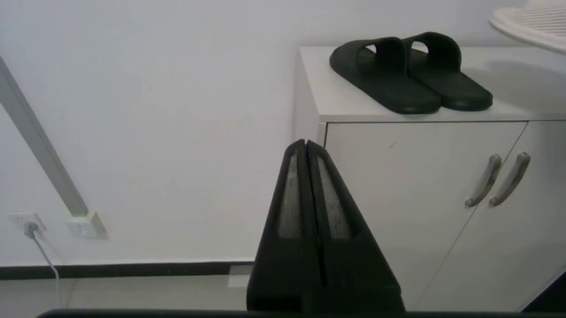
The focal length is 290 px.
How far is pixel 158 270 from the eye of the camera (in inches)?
31.03

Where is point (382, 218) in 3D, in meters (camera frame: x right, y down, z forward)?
(0.131, 0.073, 0.367)

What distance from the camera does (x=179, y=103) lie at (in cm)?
51.4

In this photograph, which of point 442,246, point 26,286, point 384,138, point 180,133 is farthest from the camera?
point 26,286

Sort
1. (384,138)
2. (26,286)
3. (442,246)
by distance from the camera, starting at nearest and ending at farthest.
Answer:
(384,138) < (442,246) < (26,286)

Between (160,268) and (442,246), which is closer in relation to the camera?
(442,246)

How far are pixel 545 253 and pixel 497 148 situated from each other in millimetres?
280

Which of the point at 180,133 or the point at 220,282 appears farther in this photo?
the point at 220,282

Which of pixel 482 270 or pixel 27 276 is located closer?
pixel 482 270

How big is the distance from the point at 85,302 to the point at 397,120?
34.48 inches

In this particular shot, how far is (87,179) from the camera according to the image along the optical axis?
1.972 feet

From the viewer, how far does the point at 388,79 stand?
12.43 inches

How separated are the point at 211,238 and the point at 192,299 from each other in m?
0.189

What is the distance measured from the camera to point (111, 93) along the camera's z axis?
496 millimetres

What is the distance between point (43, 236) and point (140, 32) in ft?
1.910

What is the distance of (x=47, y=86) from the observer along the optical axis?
0.483m

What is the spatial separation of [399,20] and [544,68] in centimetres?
22.8

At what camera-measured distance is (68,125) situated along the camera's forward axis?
52.7 cm

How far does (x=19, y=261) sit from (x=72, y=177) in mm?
375

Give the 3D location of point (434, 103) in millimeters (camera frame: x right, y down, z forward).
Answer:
(150, -56, 277)

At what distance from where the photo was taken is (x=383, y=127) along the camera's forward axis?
281 millimetres

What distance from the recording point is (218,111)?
1.730 feet

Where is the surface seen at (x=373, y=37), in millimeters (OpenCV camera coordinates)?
(155, -205, 473)
